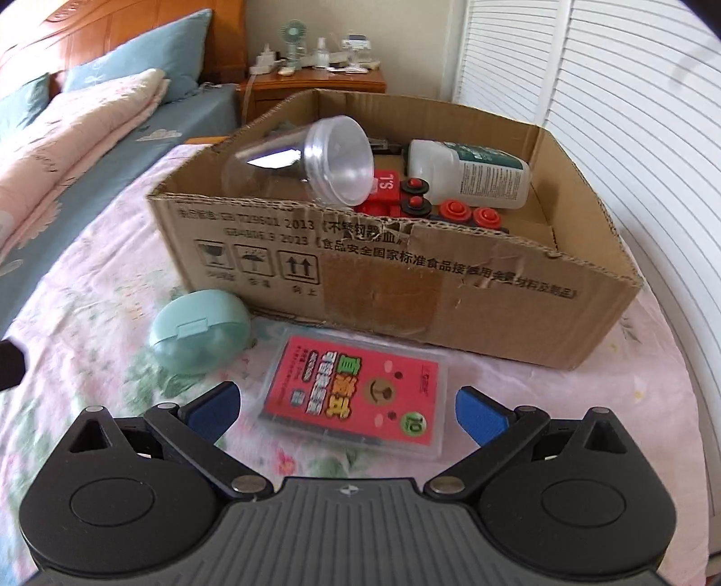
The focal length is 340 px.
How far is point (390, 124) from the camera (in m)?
0.31
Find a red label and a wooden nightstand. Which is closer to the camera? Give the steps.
Red label: pixel (371, 393), depth ~ 15.3 cm
Wooden nightstand: pixel (271, 88), depth ~ 86.8 cm
Comparison: 15.3 < 86.8
Answer: red label
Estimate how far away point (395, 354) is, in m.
0.18
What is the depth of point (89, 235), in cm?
25.2
